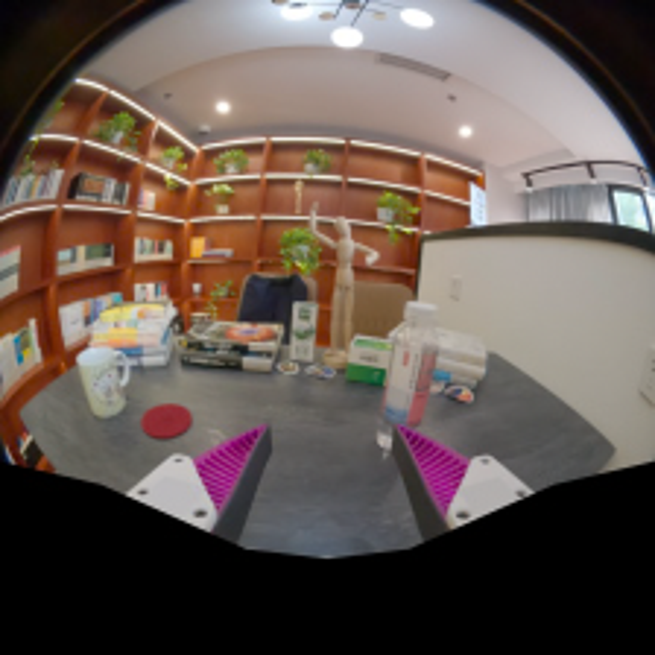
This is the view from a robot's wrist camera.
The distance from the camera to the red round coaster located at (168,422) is 0.31m.
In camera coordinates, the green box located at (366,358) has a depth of 0.49m.
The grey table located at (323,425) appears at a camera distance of 0.36m.
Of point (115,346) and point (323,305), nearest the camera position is point (115,346).
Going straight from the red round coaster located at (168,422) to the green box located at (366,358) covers 0.37m.
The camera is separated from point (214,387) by 0.43m.
